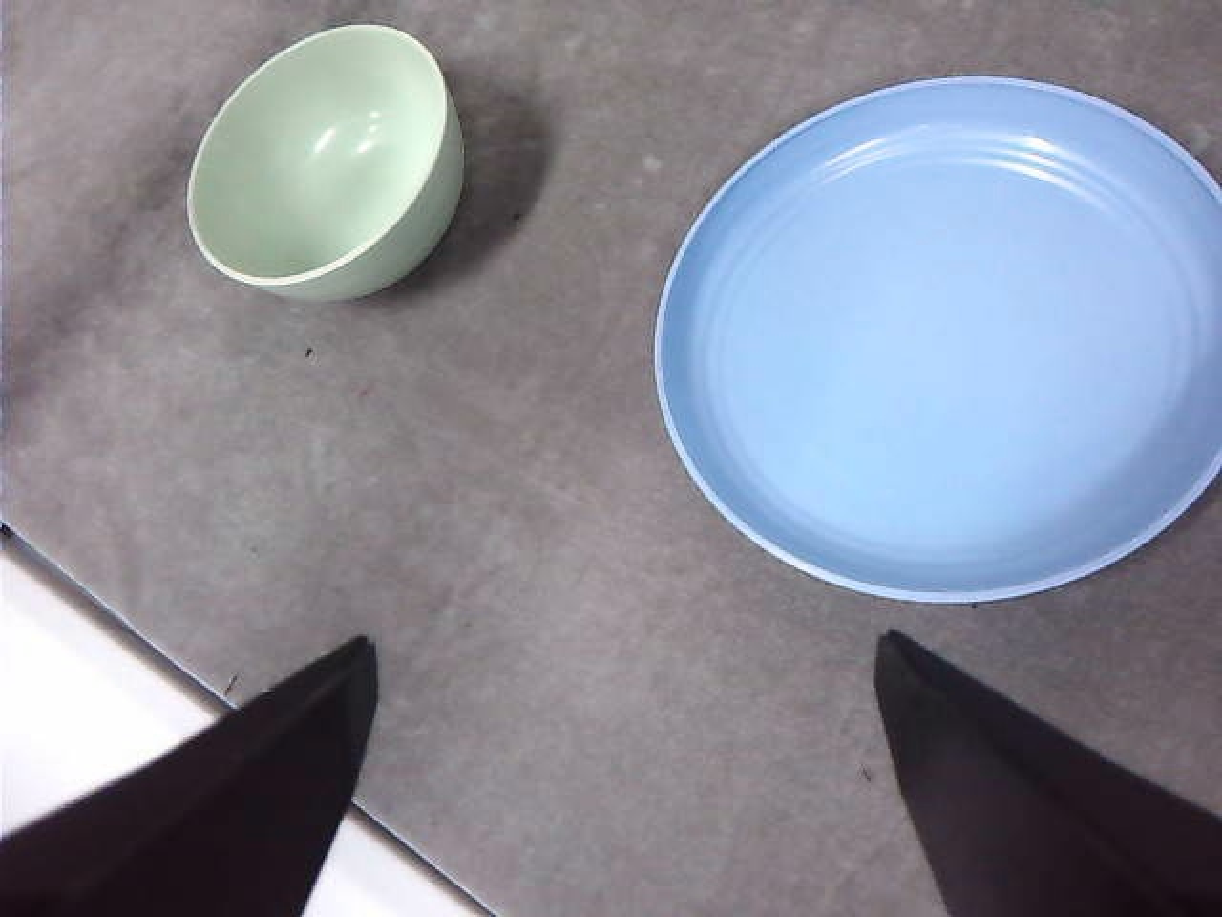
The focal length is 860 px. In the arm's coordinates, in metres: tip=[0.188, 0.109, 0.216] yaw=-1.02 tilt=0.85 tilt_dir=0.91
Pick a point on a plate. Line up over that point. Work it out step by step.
Plate: pixel (946, 335)
Spot straight below the gripper: (832, 761)
Gap right in the picture ≈ 0.055 m
Gap up in the picture ≈ 0.151 m
Picture right, in the arm's axes = (cos(yaw), sin(yaw)) = (cos(-1.02), sin(-1.02)) = (0.523, -0.852)
Picture up, in the arm's axes = (-sin(yaw), cos(yaw)) = (0.852, 0.523)
Move = gap right * picture right + gap up * picture up = 0.055 * (0.523, -0.852) + 0.151 * (0.852, 0.523) = (0.157, 0.032) m
Target = tip + move = (0.188, 0.109) + (0.157, 0.032) = (0.345, 0.141) m
Distance to move = sqrt(0.157^2 + 0.032^2) = 0.160 m
Lined up to begin with (within 0.02 m)? 0.160 >= 0.02, so no
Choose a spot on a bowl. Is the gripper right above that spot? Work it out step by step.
Bowl: pixel (323, 163)
Spot straight below the gripper: (832, 761)
Gap right in the picture ≈ -0.224 m
Gap up in the picture ≈ 0.285 m
Picture right, in the arm's axes = (cos(yaw), sin(yaw)) = (cos(-1.02), sin(-1.02)) = (0.523, -0.852)
Picture up, in the arm's axes = (-sin(yaw), cos(yaw)) = (0.852, 0.523)
Move = gap right * picture right + gap up * picture up = -0.224 * (0.523, -0.852) + 0.285 * (0.852, 0.523) = (0.126, 0.340) m
Target = tip + move = (0.188, 0.109) + (0.126, 0.340) = (0.314, 0.449) m
Distance to move = sqrt(0.126^2 + 0.340^2) = 0.363 m
Lined up (within 0.02 m)? 0.363 >= 0.02, so no
